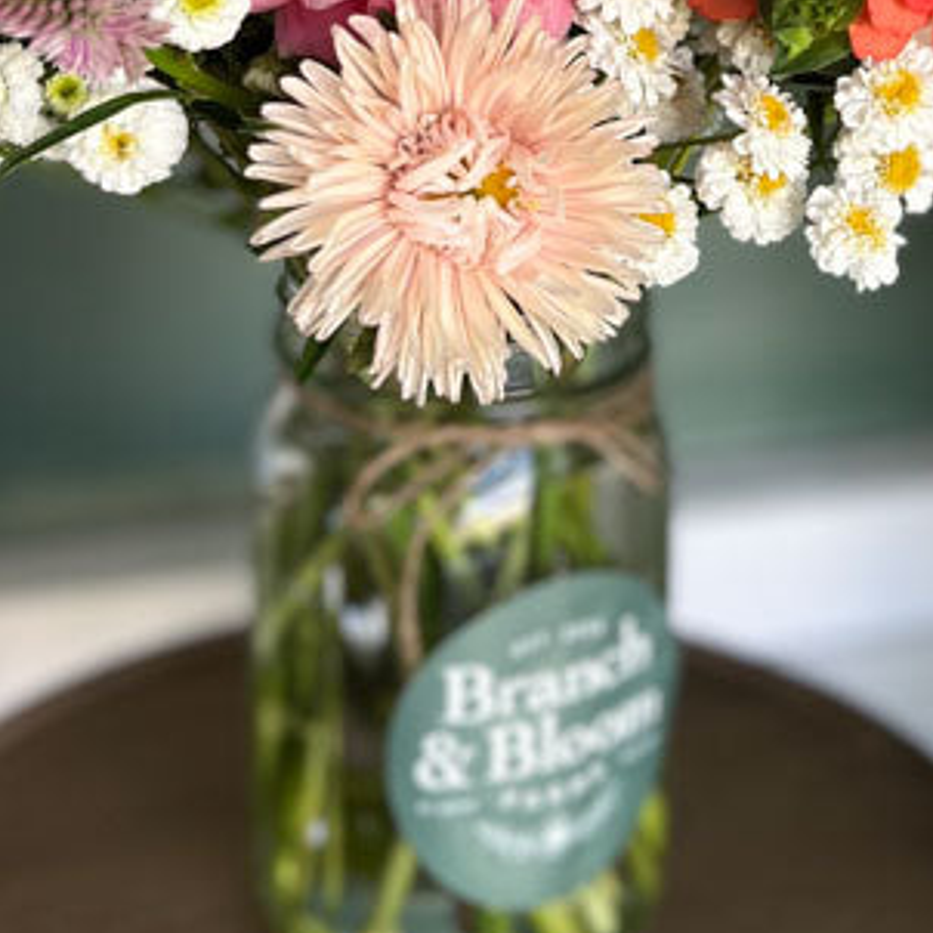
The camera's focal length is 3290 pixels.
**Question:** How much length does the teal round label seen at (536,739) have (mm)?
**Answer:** It measures roughly 76 mm.

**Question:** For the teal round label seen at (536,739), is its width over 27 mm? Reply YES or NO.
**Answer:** YES.

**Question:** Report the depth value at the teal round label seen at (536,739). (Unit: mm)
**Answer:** About 683 mm.

